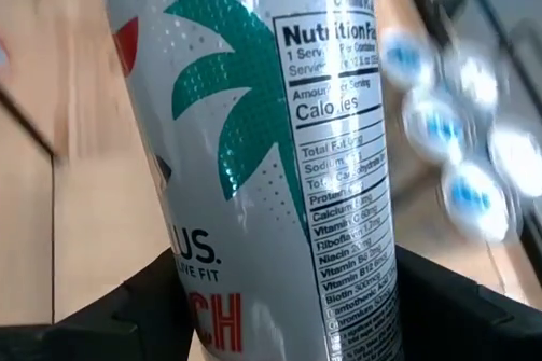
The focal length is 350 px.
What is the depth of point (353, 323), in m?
0.070
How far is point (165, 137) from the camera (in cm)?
6.4
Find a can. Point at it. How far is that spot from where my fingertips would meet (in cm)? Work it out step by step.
Where the fingertips would meet: pixel (298, 253), depth ≈ 10.9 cm
Can: pixel (268, 184), depth ≈ 6.2 cm
Ahead = object depth - fingertip depth = 6.2 - 10.9 = -4.7 cm
Right of the fingertips ≈ -1.0 cm
Down from the fingertips ≈ -2.0 cm
Straight-line distance = sqrt(ahead^2 + right^2 + down^2) = sqrt((-4.7)^2 + (-1.0)^2 + (-2.0)^2) = 5.2 cm
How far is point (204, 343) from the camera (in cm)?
7.8
